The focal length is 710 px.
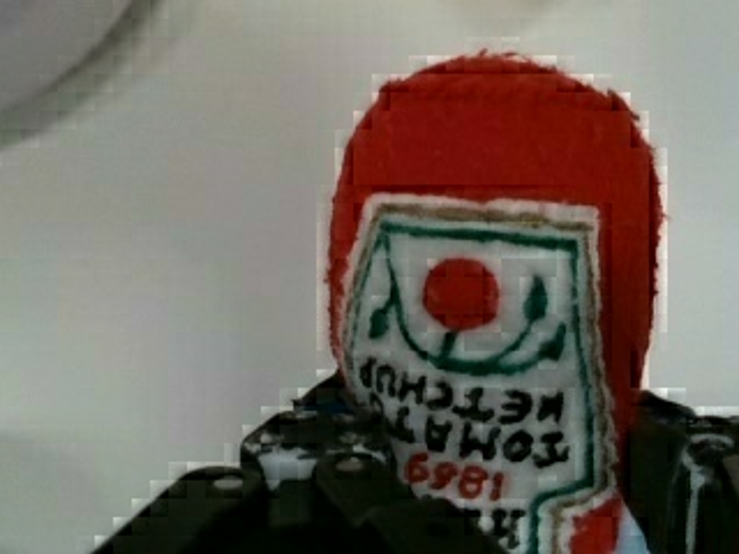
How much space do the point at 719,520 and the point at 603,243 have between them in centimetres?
4.7

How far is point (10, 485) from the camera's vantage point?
10.13 inches

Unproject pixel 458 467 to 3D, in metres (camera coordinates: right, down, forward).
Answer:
(0.016, 0.034, 0.128)

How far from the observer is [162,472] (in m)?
0.26

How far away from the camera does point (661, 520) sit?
13.2 centimetres

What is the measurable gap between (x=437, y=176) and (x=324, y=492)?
0.186ft

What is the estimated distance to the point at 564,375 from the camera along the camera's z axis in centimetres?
12.7

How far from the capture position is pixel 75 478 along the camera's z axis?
259 millimetres

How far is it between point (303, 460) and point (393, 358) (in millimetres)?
26

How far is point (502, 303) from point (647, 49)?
209 mm

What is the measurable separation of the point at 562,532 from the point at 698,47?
0.755 ft

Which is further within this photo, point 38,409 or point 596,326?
point 38,409

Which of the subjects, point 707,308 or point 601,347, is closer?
point 601,347

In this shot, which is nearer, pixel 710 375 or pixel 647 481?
pixel 647 481

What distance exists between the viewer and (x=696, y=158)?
0.29 meters

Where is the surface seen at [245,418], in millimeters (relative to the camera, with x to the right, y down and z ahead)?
(-46, 53, 264)

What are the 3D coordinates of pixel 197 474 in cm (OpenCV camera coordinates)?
(-2.6, 3.0, 10.9)

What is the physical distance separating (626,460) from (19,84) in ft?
0.84

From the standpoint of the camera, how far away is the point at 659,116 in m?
0.29

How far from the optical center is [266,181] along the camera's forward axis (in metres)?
0.28

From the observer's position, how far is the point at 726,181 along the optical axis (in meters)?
0.29
